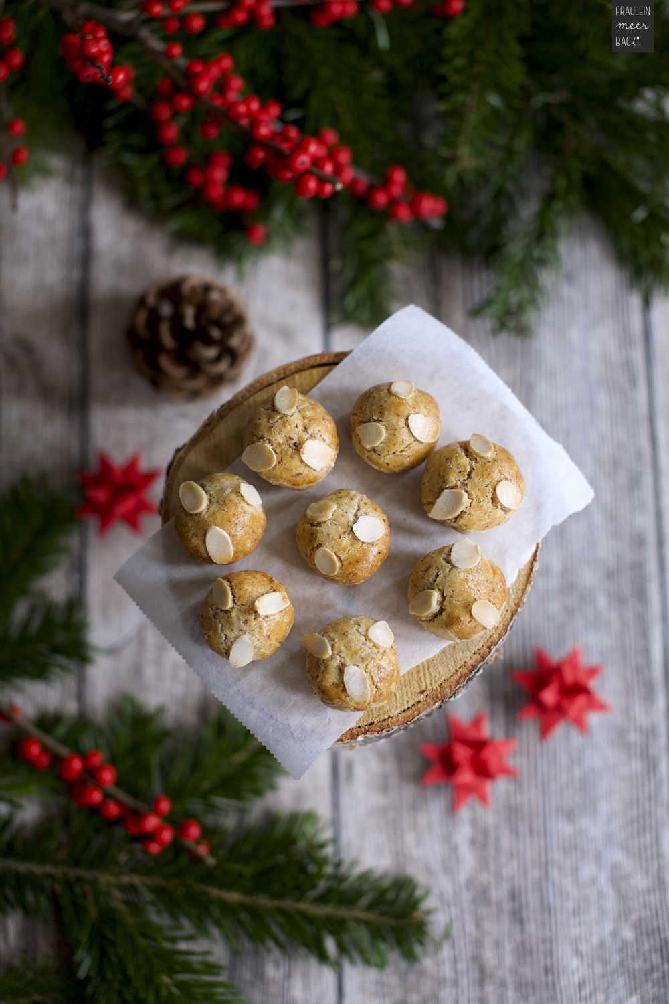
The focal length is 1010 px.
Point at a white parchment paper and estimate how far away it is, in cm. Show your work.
Position in the image: (412, 535)
Opposite edges: (212, 688), (504, 387)
Apparent size = sqrt((504 - 212)**2 + (688 - 387)**2) = 419 px
True size ~ 16.6 cm
Distance = focal length * true size / apparent size = 1010 * 16.6 / 419 = 40.0 cm
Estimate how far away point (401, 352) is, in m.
0.41
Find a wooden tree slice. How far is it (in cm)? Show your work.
Position in the image: (422, 675)
Opposite edges: (224, 407), (458, 693)
Apparent size = sqrt((458 - 224)**2 + (693 - 407)**2) = 370 px
True size ~ 14.5 cm
Distance = focal length * true size / apparent size = 1010 * 14.5 / 370 = 39.6 cm
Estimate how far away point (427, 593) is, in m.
0.38
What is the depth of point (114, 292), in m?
0.54
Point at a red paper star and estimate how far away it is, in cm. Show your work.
Position in the image: (468, 760)
Opposite edges: (421, 783), (514, 739)
Apparent size = sqrt((514 - 421)**2 + (783 - 739)**2) = 103 px
True size ~ 5.0 cm
Distance = focal length * true size / apparent size = 1010 * 5.0 / 103 = 49.0 cm
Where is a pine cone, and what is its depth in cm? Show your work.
Position in the image: (190, 337)
Opposite edges: (158, 283), (220, 387)
Apparent size = sqrt((220 - 158)**2 + (387 - 283)**2) = 121 px
True size ~ 5.9 cm
Distance = focal length * true size / apparent size = 1010 * 5.9 / 121 = 49.2 cm
